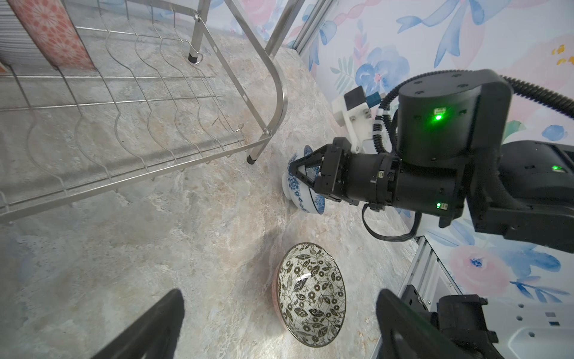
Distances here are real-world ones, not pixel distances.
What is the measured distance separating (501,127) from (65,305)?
0.40m

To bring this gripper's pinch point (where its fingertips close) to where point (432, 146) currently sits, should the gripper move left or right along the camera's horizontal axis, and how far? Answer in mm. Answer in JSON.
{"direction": "right", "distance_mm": 127}

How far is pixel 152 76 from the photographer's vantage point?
34.1cm

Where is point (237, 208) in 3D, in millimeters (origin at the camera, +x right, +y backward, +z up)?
(-73, -324, -38)

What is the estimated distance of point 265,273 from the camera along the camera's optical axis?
303 mm

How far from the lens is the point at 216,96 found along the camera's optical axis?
0.40 meters

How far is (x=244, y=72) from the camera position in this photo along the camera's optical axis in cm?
48.4

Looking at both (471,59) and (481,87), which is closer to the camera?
(481,87)

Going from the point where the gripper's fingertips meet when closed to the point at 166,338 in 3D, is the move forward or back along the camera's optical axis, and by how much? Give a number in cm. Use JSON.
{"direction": "back", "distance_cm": 1.7}

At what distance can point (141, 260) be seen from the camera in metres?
0.23

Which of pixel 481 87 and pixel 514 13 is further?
pixel 514 13

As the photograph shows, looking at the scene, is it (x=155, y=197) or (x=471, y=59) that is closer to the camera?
(x=155, y=197)

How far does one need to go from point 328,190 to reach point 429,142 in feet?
0.35

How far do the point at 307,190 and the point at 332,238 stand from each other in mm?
137

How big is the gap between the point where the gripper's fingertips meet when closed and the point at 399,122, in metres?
0.17

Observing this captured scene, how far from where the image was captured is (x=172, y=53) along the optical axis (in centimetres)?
38.5

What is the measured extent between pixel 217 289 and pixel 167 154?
0.19 meters

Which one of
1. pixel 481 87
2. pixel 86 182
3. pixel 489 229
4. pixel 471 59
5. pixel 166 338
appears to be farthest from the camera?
pixel 471 59

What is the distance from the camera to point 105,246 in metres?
0.22

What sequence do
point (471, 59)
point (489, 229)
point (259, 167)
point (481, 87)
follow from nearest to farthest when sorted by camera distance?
1. point (481, 87)
2. point (489, 229)
3. point (259, 167)
4. point (471, 59)

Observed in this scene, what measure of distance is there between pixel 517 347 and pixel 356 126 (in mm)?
355

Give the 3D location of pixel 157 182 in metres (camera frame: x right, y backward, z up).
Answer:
(-0.172, -0.275, 0.002)

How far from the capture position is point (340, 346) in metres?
0.32

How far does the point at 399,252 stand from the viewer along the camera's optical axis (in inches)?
20.43

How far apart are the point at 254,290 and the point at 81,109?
0.32 meters

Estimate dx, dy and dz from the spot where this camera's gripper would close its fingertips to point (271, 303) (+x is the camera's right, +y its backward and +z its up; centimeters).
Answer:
(-1.6, -19.6, -11.0)

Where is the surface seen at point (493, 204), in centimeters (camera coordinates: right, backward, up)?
(17.5, -16.6, -1.6)
